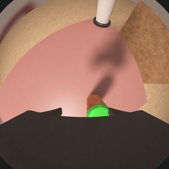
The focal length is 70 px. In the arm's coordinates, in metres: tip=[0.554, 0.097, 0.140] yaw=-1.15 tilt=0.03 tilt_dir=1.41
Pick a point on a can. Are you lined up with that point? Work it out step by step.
Can: pixel (96, 107)
Spot straight below the gripper: (86, 95)
Error right in the picture ≈ 0.022 m
Error up in the picture ≈ 0.002 m
Picture right, in the arm's axes = (cos(yaw), sin(yaw)) = (cos(-1.15), sin(-1.15)) = (0.408, -0.913)
Picture up, in the arm's axes = (-sin(yaw), cos(yaw)) = (0.913, 0.408)
Move = error right × picture right + error up × picture up = 0.022 × (0.408, -0.913) + 0.002 × (0.913, 0.408) = (0.011, -0.019) m
New position = tip + move = (0.554, 0.097) + (0.011, -0.019) = (0.565, 0.078) m
Length of the move = √(0.011² + (-0.019)²) = 0.022 m
Lined up (within 0.02 m)? 0.022 ≥ 0.02, so no
